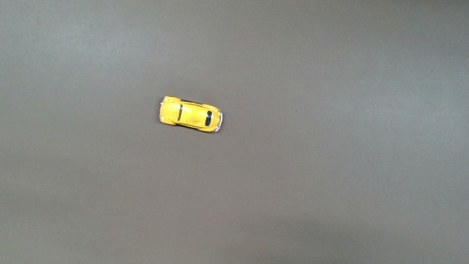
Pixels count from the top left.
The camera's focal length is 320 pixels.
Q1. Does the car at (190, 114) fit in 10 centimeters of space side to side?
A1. Yep

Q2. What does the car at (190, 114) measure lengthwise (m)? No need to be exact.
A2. 0.11 meters

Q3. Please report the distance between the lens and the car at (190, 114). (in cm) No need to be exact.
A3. 55 centimeters

